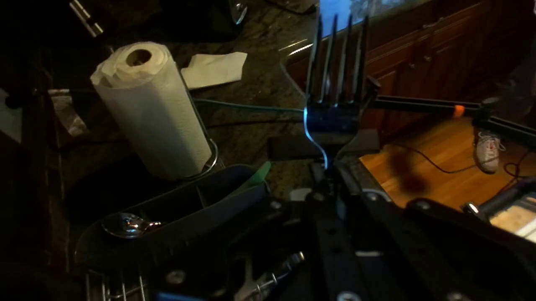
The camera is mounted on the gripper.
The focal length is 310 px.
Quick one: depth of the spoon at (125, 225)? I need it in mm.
about 457 mm
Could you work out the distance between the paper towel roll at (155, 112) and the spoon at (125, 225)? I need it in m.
about 0.19 m
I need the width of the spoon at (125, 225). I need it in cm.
about 4 cm
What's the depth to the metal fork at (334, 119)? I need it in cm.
about 15 cm
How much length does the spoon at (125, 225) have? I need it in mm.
about 75 mm
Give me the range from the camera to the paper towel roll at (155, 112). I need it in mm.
about 514 mm
